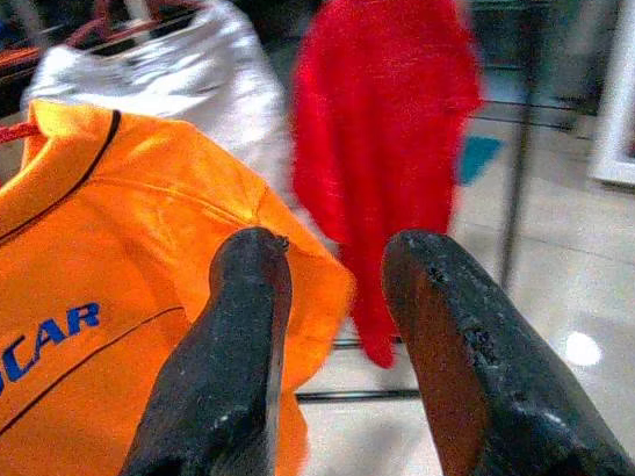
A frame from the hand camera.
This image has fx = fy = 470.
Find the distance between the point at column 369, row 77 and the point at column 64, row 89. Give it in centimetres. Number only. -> 40.7
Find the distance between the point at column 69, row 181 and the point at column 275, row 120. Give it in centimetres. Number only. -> 51.5
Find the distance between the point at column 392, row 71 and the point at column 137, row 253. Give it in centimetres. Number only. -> 41.1
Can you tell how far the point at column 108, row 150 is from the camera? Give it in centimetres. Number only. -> 29.8
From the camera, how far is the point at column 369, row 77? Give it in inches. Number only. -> 22.8
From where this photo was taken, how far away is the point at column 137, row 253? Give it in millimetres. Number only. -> 341
